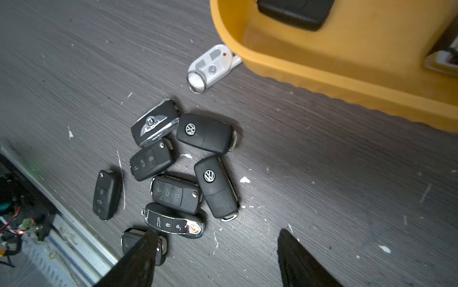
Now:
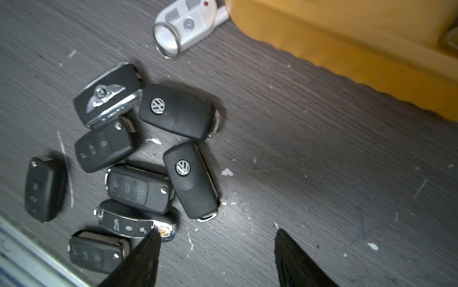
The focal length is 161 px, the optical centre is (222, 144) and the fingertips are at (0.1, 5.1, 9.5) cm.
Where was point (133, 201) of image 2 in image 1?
[171, 203]
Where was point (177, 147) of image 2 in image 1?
[205, 160]
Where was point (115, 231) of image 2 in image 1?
[157, 227]
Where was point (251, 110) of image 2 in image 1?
[263, 129]
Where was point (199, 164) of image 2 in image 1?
[222, 173]
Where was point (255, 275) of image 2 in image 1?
[273, 273]
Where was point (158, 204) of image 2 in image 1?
[190, 206]
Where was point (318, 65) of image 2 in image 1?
[314, 91]
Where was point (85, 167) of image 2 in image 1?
[137, 177]
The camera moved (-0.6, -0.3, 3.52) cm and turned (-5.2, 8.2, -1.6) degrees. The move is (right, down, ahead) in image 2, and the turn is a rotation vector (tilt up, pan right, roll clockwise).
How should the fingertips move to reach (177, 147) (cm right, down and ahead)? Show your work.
In image 1: (205, 160)
Lens distortion: small
Without the rotation = (205, 160) rotated by (5.2, -8.2, 1.6) degrees = (181, 145)
Disparity in x = 181 - 177 = 4 px, too small to triangulate
Depth ≈ 13.1 cm
Right of the camera = (x - centre x) × depth / focal length = (177 - 222) × 13.1 / 161 = -3.7 cm
Down from the camera = (y - centre y) × depth / focal length = (147 - 144) × 13.1 / 161 = 0.2 cm
From the fingertips = (right, down, depth) - fingertips = (-3.7, 0.2, 13.1) - (0.1, 5.1, 9.5) = (-3.8, -4.9, 3.6) cm
If I closed now, would that point be between the fingertips? no
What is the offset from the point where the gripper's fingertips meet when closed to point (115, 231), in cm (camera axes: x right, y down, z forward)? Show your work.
In image 1: (157, 227)
Lens distortion: small
Without the rotation = (157, 227) rotated by (5.2, -8.2, 1.6) degrees = (130, 212)
Disparity in y = 212 - 231 = -19 px
Pixels from centre = 212 - 144 = 68 px
Depth = (focal length × move down - pixels from centre × move ahead) / disparity = (161 × (-0.3) - 68 × 3.52) / (-19) = (-48.3 - 239.36) / (-19) = -287.66 / (-19) = 15.1 cm
Right of the camera ≈ -10.1 cm
Down from the camera ≈ 7.6 cm
From the fingertips = (right, down, depth) - fingertips = (-10.1, 7.6, 15.1) - (0.1, 5.1, 9.5) = (-10.2, 2.5, 5.6) cm
If I closed now, would that point be between the fingertips? no
